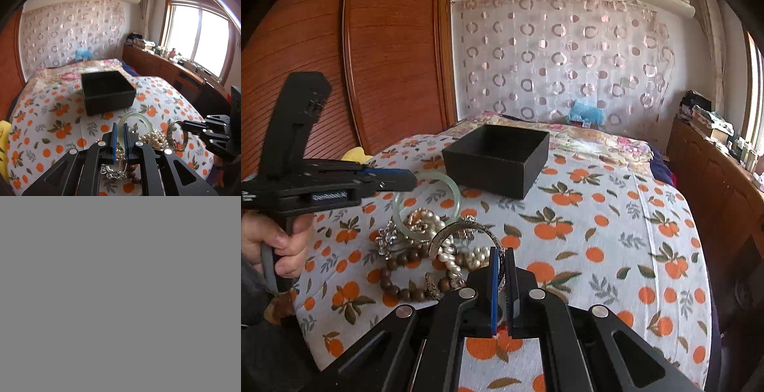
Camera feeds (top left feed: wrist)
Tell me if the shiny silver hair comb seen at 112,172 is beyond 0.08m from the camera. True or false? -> True.
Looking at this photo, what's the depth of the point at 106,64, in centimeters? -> Close to 129.1cm.
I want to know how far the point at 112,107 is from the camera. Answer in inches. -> Approximately 9.1in.
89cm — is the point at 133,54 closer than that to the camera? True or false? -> False.
